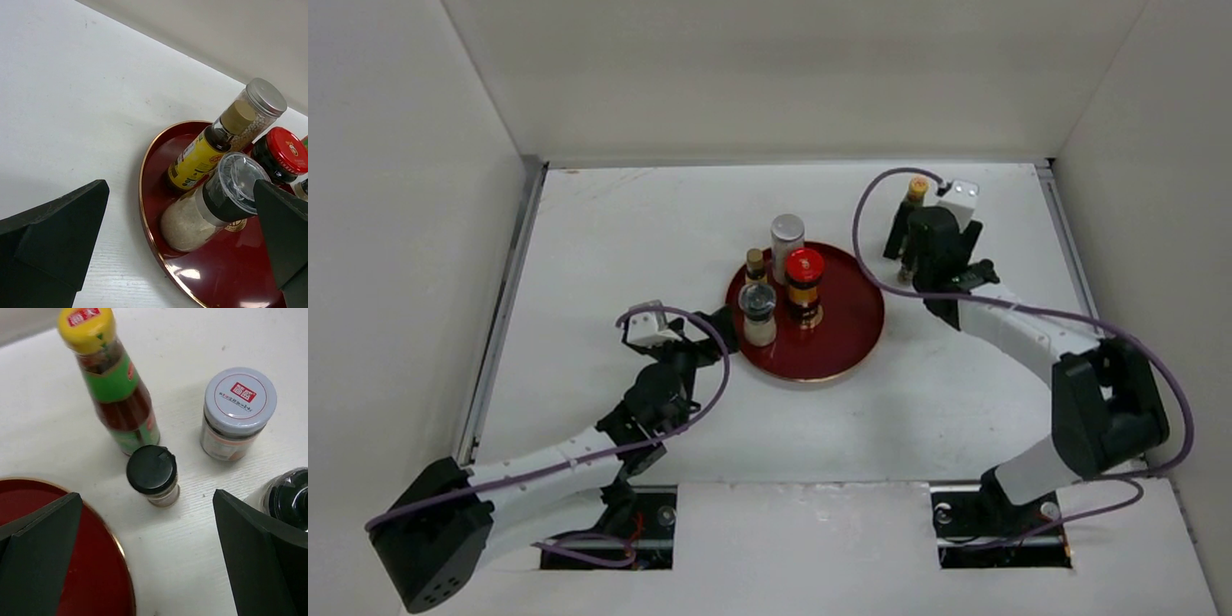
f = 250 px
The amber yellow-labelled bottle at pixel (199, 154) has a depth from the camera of 11.2 inches.
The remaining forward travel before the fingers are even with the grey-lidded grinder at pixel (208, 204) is 1.2 inches.
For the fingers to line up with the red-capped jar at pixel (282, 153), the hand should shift 4.3 inches to the right.
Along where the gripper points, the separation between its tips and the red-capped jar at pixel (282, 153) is 3.8 inches.
